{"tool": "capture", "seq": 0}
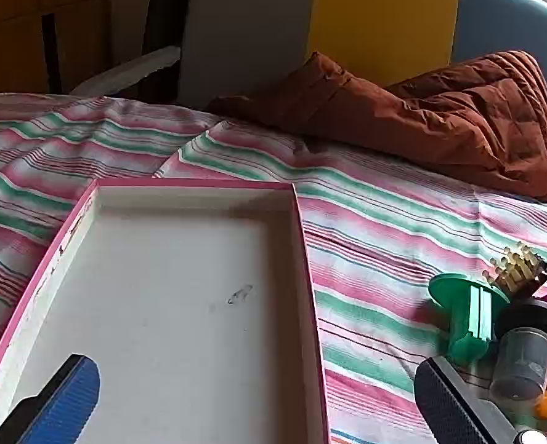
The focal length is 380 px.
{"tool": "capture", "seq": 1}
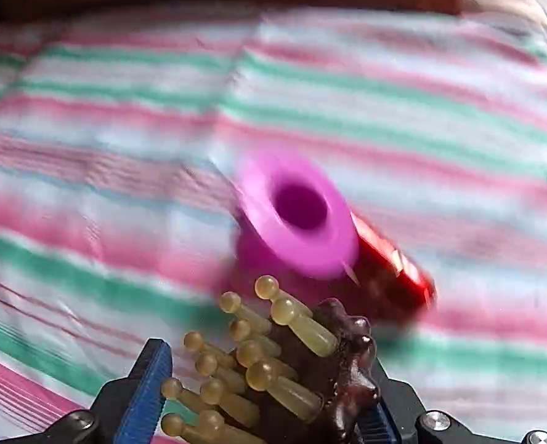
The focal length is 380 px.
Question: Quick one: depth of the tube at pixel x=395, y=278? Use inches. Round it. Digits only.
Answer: 6

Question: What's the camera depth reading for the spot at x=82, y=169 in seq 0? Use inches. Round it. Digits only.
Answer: 16

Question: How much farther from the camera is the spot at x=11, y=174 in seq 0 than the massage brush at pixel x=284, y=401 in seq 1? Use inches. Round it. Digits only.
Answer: 12

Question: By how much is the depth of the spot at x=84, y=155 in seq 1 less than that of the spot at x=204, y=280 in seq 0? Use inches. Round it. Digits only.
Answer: 3

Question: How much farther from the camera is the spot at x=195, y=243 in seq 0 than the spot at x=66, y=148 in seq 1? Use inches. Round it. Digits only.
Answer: 4

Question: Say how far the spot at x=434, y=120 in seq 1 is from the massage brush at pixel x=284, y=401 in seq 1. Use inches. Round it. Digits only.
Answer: 8

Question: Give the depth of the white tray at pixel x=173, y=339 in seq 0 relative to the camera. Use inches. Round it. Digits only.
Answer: 9

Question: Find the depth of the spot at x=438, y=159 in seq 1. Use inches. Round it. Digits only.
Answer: 8

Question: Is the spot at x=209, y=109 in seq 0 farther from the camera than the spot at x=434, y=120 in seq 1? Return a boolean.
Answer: True

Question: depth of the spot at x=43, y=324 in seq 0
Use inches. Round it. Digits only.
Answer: 9

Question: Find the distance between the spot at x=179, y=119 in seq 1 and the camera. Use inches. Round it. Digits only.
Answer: 9

